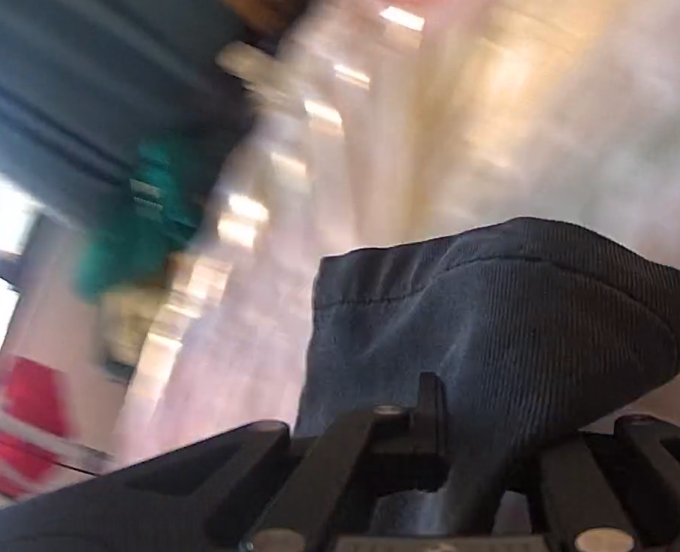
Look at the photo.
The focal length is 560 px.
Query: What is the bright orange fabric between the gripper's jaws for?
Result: The fabric at the gripper is dark grey or black, not bright orange, and its purpose isn't clear from the photo.
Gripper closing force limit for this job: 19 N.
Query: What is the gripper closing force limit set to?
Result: 19 N
Query: I wonder if the spot at pixel (166, 396) is further away from the camera than the spot at pixel (179, 223). True or false?
Result: false
Query: Estimate how far the spot at pixel (166, 396) lies from the spot located at (659, 48) in the physical scene. Roughly is fine.
Result: 0.63 m
Query: What depth does the camera see the spot at pixel (109, 70) at? Roughly is fine.
Result: 1.61 m
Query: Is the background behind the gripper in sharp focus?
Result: No, the background is heavily blurred.
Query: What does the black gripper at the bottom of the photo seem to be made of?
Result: Hard plastic with metal screws
Query: Given the spot at pixel (590, 77) and the spot located at (659, 48), return the one closer to the camera.
Result: the spot located at (659, 48)
